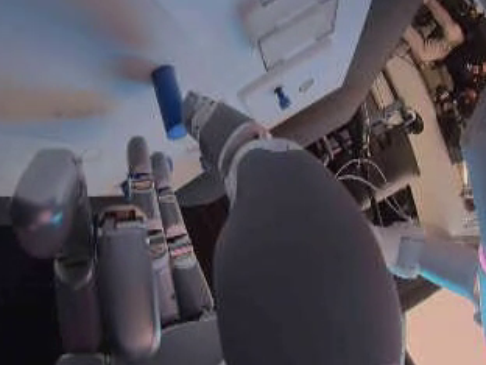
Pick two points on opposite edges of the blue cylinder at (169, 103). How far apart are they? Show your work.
True size ≈ 4.2 cm
Edge pixels: (161, 66), (178, 137)
Size in pixels = √((178 - 161)² + (137 - 66)²) = 73 px
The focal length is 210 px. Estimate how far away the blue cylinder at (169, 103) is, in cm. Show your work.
Distance = focal length × true size / size in pixels = 210 × 4.2 / 73 = 12.1 cm
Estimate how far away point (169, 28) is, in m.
0.113
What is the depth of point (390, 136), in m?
1.255
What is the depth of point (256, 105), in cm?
24.7
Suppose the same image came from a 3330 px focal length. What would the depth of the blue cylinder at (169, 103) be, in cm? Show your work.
Distance = focal length × true size / size in pixels = 3330 × 4.2 / 73 = 191.6 cm
